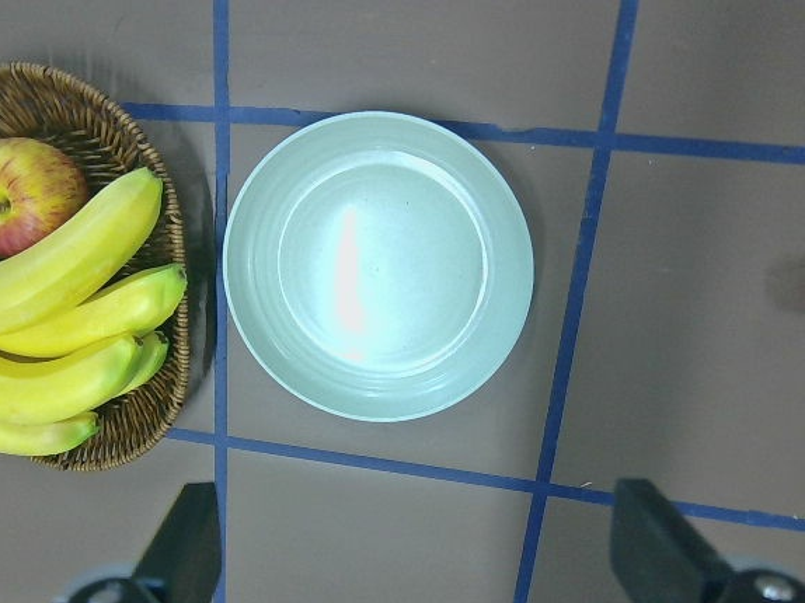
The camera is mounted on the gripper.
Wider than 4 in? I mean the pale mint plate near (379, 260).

yes

